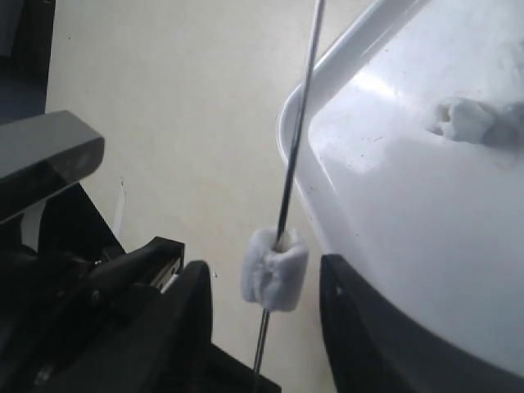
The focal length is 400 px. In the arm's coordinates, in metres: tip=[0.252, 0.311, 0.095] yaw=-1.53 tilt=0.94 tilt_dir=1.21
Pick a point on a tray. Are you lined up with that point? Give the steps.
Tray: pixel (417, 206)
Where the gripper would land if lowered straight down: (439, 250)
Gap right in the picture ~ -0.011 m
Gap up in the picture ~ 0.019 m
Picture right, in the arm's axes = (cos(yaw), sin(yaw)) = (cos(-1.53), sin(-1.53)) = (0.041, -0.999)
Picture up, in the arm's axes = (-sin(yaw), cos(yaw)) = (0.999, 0.041)
Move = gap right * picture right + gap up * picture up = -0.011 * (0.041, -0.999) + 0.019 * (0.999, 0.041) = (0.019, 0.012) m
New position = tip + move = (0.252, 0.311) + (0.019, 0.012) = (0.271, 0.323) m
Distance to move = sqrt(0.019**2 + 0.012**2) = 0.022 m
Lined up (within 0.02 m)? 0.022 >= 0.02, so no
